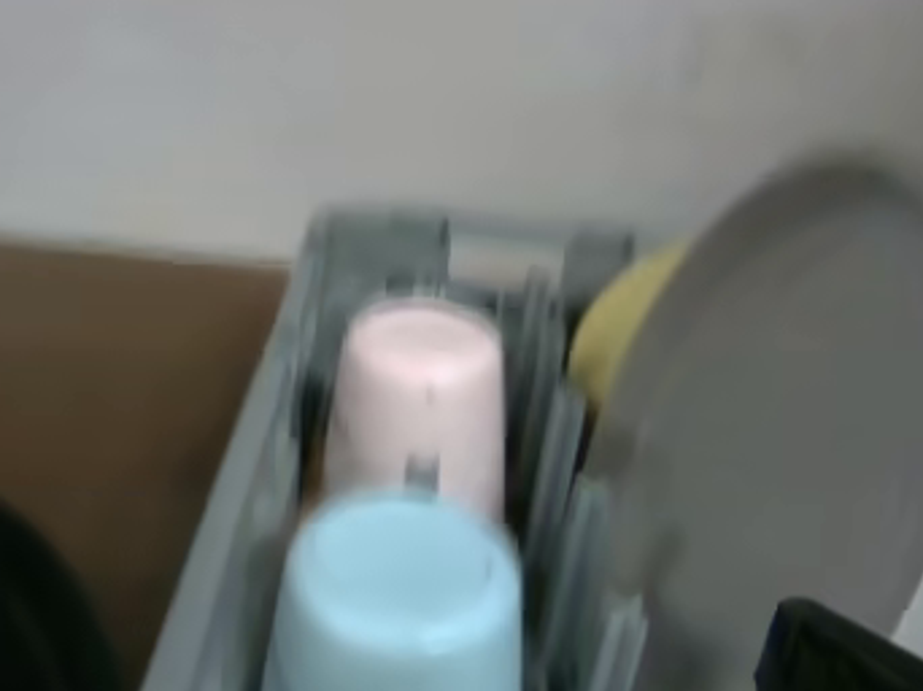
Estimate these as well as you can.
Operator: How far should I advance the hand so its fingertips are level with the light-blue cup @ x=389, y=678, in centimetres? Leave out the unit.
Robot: 7.6
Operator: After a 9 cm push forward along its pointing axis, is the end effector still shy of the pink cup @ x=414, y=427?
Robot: yes
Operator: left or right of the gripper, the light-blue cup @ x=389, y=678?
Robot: right
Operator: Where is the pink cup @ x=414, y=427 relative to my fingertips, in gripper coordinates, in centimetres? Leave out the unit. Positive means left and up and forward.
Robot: (-2.5, -8.8, 18.6)
